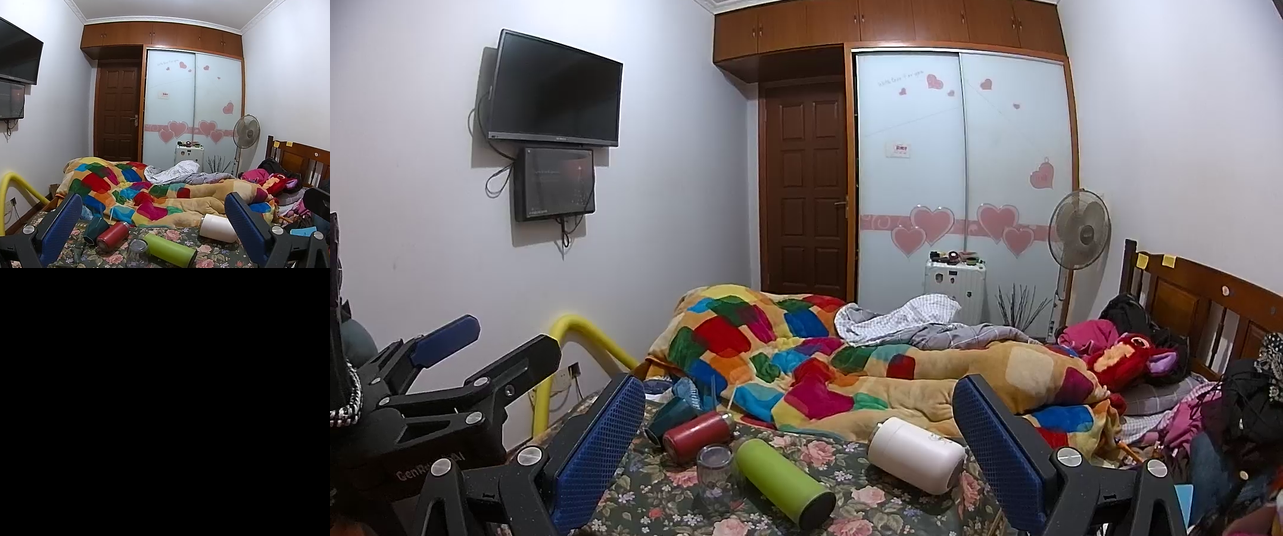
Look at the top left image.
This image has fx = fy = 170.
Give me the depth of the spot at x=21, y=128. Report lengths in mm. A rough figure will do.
It's 1117 mm away.

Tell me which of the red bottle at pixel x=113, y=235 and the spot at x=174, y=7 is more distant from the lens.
My answer is the spot at x=174, y=7.

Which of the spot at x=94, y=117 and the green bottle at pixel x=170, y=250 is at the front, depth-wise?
The green bottle at pixel x=170, y=250 is the nearer one.

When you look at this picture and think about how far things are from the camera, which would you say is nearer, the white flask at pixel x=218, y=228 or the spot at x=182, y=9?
The white flask at pixel x=218, y=228, it seems.

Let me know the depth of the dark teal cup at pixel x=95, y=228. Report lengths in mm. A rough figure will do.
About 449 mm from the camera.

